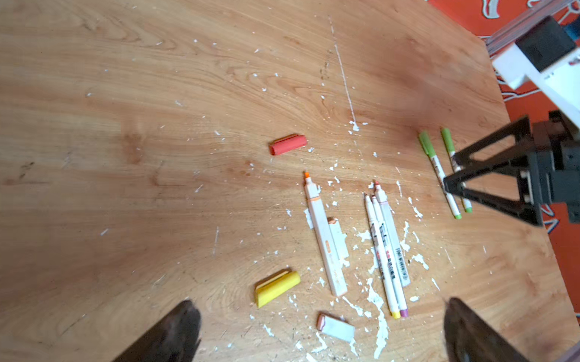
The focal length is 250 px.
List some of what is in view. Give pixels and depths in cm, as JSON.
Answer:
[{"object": "orange-red cap", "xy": [288, 143], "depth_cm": 26.5}, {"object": "yellow cap", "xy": [276, 288], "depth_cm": 22.2}, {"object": "pale grey cap", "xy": [336, 327], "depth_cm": 23.7}, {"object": "thick orange-tipped pen", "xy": [325, 236], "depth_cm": 25.6}]

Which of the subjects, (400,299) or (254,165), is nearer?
(254,165)

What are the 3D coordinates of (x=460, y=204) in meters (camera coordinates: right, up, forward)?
(0.284, -0.037, 0.390)

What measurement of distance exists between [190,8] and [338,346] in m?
0.350

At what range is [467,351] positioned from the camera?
77mm

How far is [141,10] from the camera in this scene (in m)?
0.244

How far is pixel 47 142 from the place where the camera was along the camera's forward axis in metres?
0.192

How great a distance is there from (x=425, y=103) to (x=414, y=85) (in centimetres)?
3.6

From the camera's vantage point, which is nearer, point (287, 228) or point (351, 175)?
point (287, 228)

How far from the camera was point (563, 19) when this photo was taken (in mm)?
556

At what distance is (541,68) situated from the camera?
6.79 inches

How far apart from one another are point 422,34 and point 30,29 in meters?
0.581

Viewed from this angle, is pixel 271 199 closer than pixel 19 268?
No

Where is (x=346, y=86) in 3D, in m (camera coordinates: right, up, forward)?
(0.082, 0.126, 0.343)

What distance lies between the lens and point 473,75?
55.6 cm

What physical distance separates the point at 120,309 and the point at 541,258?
696 millimetres

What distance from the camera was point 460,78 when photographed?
20.36 inches

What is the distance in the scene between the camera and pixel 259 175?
25.3 centimetres
